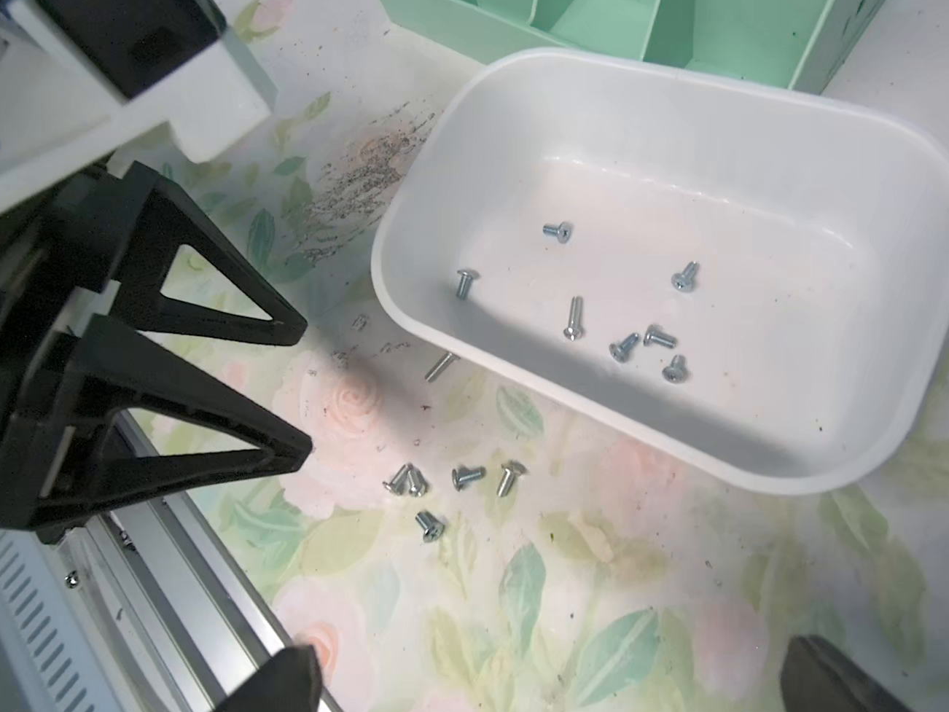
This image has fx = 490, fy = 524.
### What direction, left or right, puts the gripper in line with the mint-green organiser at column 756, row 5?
right

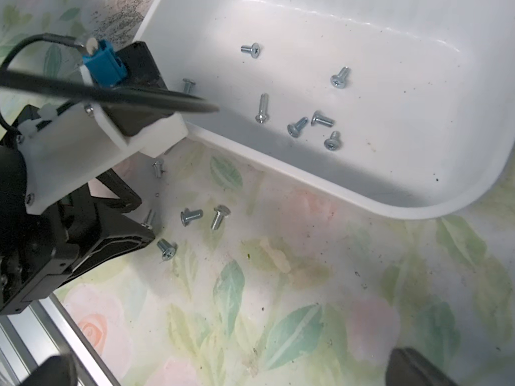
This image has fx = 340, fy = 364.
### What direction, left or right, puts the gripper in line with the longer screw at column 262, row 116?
right

